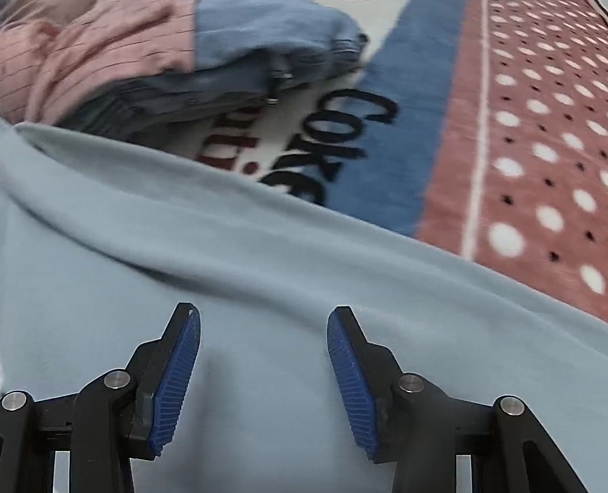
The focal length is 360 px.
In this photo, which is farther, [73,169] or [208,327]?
[73,169]

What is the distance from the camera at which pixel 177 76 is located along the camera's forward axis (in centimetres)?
19.5

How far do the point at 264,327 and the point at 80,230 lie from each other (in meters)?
0.121

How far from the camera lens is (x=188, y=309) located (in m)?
0.112

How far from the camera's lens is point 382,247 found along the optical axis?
0.168 m

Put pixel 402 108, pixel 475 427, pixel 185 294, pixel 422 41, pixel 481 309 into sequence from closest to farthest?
pixel 475 427
pixel 481 309
pixel 185 294
pixel 402 108
pixel 422 41

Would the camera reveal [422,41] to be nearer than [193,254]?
No

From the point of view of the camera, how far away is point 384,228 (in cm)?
18.3

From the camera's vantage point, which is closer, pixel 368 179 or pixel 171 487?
pixel 171 487

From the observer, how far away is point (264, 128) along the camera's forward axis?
0.254 meters

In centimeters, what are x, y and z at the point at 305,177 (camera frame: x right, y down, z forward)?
(0.1, -4.2, 21.4)

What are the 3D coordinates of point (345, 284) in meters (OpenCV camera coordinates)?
(0.019, 0.017, 0.161)

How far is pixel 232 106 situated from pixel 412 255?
0.617 ft

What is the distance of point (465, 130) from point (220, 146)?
0.179m

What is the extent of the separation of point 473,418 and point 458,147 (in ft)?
0.612

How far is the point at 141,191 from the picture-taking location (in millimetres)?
195

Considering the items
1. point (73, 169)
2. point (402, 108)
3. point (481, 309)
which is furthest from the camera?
point (402, 108)

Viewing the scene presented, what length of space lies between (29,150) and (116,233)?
0.118 metres

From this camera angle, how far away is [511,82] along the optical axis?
25.3cm

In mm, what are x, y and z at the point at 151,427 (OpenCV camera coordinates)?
(-31, 39, 64)

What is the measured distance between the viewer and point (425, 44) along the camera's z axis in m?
0.303

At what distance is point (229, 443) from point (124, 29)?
0.803 ft

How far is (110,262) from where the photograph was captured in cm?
17.3
